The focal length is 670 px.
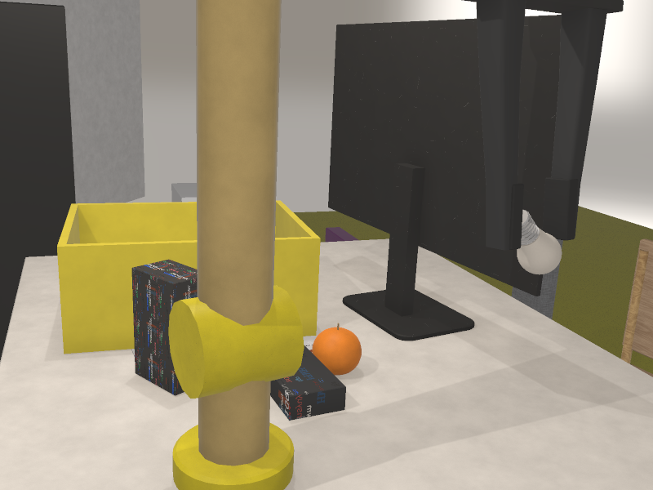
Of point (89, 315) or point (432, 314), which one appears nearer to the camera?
point (89, 315)

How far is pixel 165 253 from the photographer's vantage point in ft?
3.387

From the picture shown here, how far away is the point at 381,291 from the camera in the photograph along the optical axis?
1.349 m

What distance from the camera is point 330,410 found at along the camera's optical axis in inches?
35.29

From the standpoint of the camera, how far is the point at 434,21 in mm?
1107

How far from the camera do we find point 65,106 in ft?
7.319

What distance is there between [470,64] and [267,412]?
0.625 metres

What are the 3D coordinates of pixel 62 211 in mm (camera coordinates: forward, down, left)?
(2315, -113, 906)

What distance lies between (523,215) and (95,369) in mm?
801

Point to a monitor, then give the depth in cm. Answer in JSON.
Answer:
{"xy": [433, 155], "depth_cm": 114.3}

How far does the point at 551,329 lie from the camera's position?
4.006 feet

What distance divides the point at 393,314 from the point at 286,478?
543 mm

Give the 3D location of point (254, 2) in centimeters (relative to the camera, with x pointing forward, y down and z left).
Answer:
(59.3, -21.3, 6.4)

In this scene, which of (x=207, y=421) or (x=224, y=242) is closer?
(x=224, y=242)

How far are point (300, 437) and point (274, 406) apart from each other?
84mm

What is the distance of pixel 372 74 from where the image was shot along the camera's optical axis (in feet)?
4.207

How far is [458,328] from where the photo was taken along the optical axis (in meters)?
1.184

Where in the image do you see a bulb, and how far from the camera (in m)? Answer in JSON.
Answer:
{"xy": [537, 248], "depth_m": 0.354}
